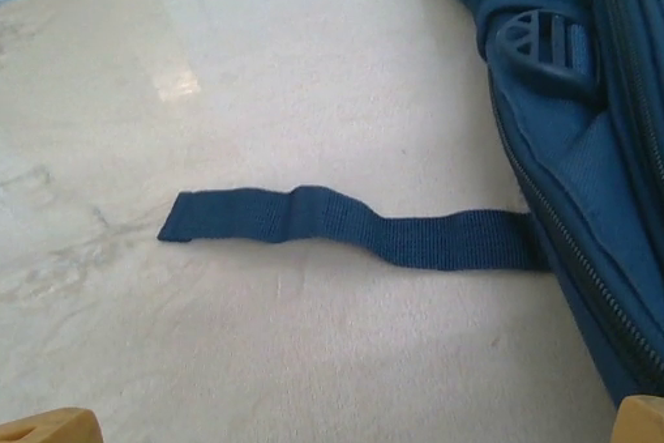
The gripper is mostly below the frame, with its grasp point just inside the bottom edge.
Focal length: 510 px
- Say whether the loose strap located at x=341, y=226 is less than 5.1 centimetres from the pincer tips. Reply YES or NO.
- NO.
